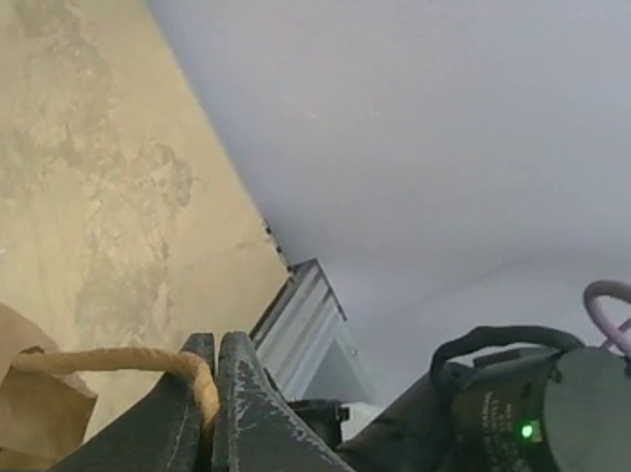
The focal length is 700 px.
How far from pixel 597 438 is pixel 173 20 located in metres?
0.704

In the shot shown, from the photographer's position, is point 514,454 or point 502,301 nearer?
point 514,454

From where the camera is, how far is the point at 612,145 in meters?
0.721

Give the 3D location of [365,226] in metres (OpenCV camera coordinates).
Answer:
(0.059, -0.012, 0.874)

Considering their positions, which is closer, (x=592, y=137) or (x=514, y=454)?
(x=514, y=454)

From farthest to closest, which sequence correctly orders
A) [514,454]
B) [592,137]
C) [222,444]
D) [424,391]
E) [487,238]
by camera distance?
1. [487,238]
2. [592,137]
3. [424,391]
4. [514,454]
5. [222,444]

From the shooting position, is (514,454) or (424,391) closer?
(514,454)

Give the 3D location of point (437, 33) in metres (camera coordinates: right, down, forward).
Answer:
(0.123, -0.208, 0.726)

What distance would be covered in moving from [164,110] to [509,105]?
367 mm

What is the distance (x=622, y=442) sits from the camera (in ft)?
0.853

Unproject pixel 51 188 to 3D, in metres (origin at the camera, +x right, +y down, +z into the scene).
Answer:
(-0.236, -0.042, 0.607)

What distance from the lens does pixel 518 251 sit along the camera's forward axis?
0.819 meters

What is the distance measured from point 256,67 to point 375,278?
304 millimetres

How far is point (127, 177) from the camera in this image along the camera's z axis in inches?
27.23

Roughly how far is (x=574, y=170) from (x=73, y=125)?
1.667 feet

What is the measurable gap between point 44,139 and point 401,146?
390 mm

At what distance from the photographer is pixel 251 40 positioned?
0.801 m

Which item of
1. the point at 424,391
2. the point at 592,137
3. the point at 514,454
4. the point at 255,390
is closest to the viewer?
the point at 255,390

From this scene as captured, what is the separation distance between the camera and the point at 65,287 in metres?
0.597

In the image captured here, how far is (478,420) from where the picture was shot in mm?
277

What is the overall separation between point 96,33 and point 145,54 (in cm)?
6.8

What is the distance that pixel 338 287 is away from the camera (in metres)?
0.939

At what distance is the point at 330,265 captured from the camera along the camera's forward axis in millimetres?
922
